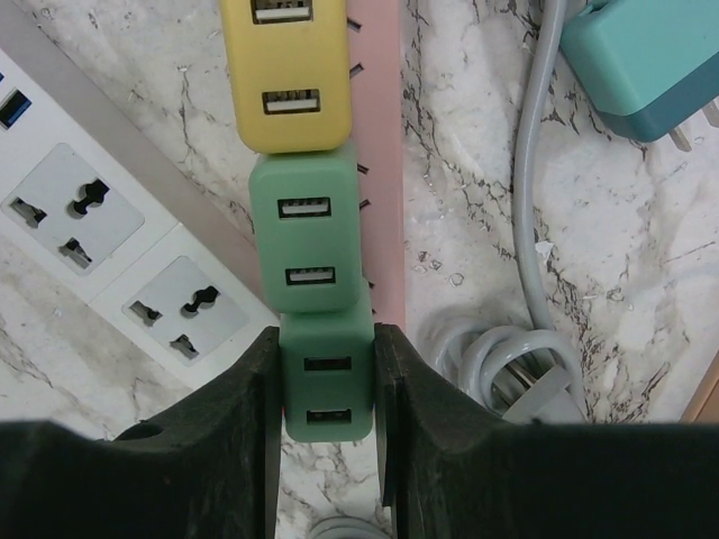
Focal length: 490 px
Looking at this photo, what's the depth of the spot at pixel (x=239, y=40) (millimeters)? Approx. 99 millimeters
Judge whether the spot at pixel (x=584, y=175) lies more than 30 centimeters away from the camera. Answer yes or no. No
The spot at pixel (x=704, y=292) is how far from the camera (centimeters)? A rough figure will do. Approx. 22 centimeters
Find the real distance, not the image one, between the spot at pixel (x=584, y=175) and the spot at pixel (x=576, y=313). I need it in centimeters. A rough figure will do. Approx. 6 centimeters
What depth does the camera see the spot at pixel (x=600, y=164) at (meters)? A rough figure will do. Approx. 0.19 meters
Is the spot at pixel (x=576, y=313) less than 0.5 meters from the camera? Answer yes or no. Yes
